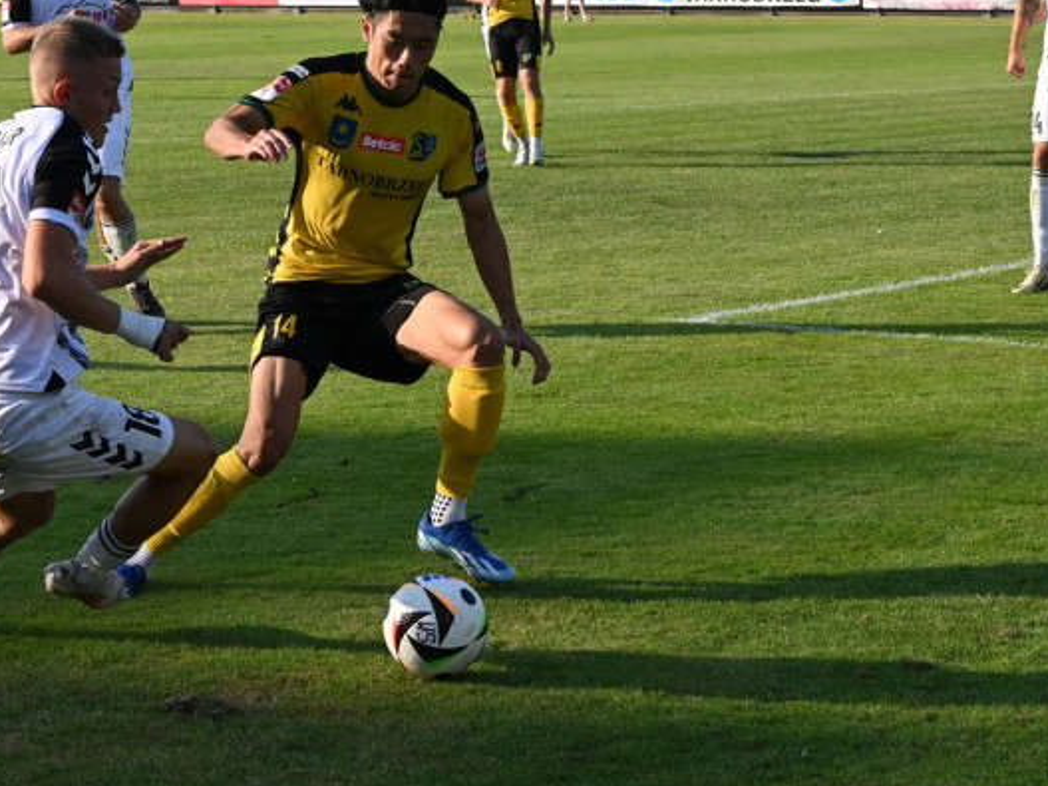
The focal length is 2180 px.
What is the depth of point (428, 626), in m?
5.598
